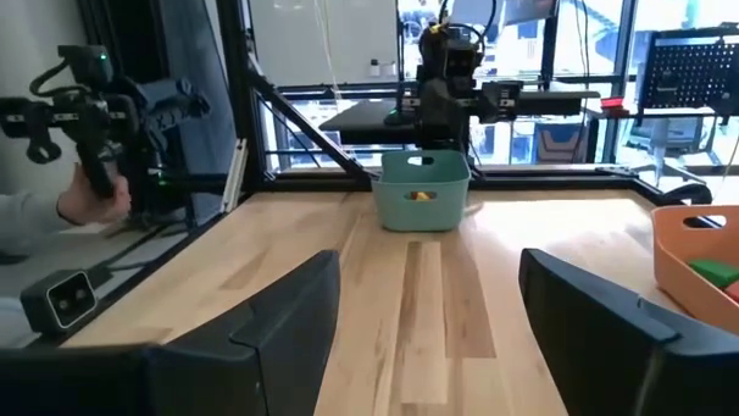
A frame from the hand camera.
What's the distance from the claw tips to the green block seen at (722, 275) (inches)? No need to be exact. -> 17 in
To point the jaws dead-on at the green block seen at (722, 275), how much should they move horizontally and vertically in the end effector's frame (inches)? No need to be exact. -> right: 12 in / down: 6 in
